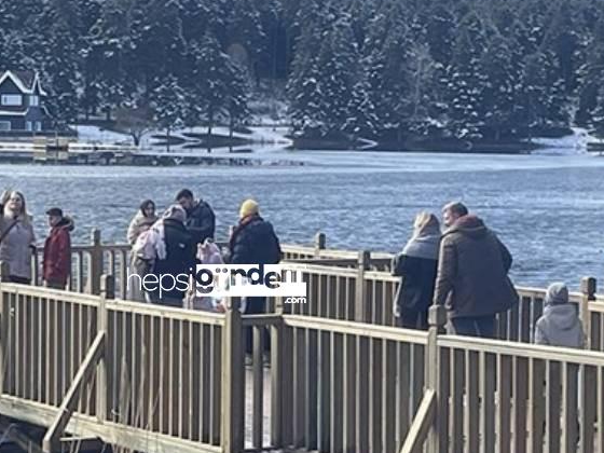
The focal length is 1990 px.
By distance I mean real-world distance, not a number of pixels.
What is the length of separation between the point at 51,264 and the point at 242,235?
7.00 ft

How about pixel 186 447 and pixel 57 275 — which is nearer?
pixel 186 447

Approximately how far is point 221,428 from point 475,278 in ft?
7.80

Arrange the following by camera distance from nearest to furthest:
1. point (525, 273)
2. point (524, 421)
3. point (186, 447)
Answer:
point (524, 421) → point (186, 447) → point (525, 273)

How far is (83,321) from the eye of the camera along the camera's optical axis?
46.7 feet

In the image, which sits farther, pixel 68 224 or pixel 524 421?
pixel 68 224

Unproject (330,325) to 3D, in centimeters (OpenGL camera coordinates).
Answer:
(18, -61, -1230)

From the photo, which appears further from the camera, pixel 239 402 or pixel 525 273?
pixel 525 273

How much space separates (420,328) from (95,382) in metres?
2.65

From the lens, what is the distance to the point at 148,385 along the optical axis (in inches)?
529

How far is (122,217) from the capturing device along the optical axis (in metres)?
64.5

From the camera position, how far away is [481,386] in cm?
1113

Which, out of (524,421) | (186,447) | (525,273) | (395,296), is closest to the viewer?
(524,421)

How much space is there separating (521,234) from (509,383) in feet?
149

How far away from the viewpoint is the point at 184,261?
17798mm

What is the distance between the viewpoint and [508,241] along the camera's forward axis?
53548 millimetres

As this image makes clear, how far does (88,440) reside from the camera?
13669mm

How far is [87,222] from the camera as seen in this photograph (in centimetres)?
6096

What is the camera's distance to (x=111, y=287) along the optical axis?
14058 mm

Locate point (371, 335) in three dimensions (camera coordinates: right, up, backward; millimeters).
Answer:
(419, -660, -11999)

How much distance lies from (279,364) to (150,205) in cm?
656

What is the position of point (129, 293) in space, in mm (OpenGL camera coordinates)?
(-1657, -649, -19092)

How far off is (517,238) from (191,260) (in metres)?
37.2
